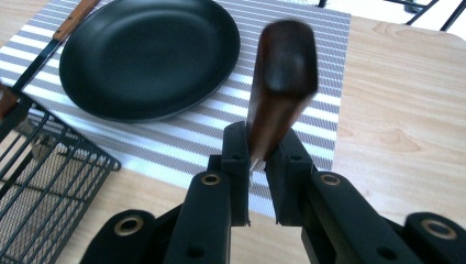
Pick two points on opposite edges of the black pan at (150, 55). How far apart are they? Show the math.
Real size ≈ 21.0 cm
Edges: (60, 61), (235, 61)
Size in pixels = 235 - 60 = 175 px
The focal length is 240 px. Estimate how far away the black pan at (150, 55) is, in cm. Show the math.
Depth = focal length × real size / size in pixels = 240 × 21.0 / 175 = 28.8 cm
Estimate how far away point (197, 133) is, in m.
0.260
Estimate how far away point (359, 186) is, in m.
0.229
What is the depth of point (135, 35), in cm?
32.0
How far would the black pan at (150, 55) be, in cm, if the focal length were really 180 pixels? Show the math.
Depth = focal length × real size / size in pixels = 180 × 21.0 / 175 = 21.6 cm
